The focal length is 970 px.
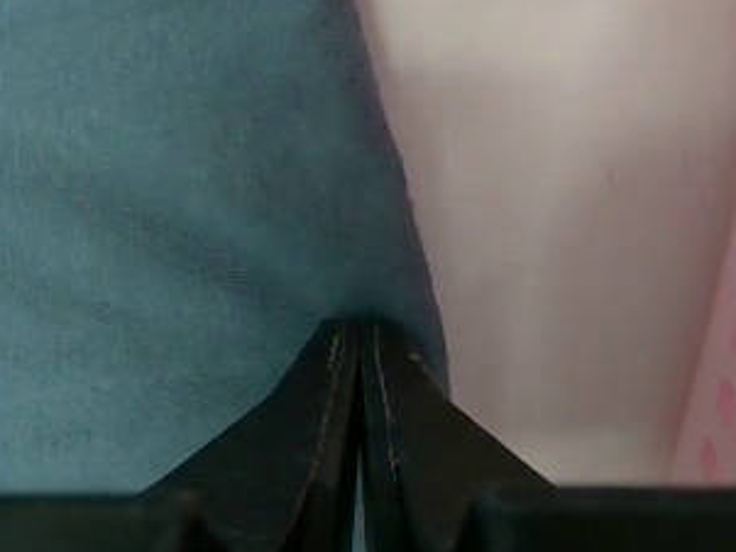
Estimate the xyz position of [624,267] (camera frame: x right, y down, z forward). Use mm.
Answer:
(42, -2, 158)

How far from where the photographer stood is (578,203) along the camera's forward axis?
15.1cm

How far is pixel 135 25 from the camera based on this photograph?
0.127 meters

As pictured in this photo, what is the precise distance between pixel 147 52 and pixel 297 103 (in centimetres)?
2.2

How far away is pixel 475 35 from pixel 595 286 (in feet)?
0.157

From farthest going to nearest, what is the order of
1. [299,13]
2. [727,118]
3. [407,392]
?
1. [727,118]
2. [299,13]
3. [407,392]

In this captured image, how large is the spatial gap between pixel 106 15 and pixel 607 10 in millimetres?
71

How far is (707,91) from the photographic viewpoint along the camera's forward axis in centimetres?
14.9

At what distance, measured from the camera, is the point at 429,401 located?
10.6cm

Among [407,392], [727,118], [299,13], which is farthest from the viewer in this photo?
[727,118]

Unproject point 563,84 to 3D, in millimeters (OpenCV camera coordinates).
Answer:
(29, -29, 142)

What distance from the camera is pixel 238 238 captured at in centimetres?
14.2

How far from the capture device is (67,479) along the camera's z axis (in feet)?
0.496

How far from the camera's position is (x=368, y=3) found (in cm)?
13.3

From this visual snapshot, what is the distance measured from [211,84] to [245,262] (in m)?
0.027

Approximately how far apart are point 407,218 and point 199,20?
43 millimetres

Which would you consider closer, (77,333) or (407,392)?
(407,392)

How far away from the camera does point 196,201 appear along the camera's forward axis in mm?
138

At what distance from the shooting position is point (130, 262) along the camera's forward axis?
14.1cm

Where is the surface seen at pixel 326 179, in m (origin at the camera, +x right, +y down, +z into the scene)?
(-0.006, -0.014, 0.141)

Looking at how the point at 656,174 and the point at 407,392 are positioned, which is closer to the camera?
the point at 407,392

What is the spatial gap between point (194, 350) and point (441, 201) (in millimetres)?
44

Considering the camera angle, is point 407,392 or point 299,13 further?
point 299,13
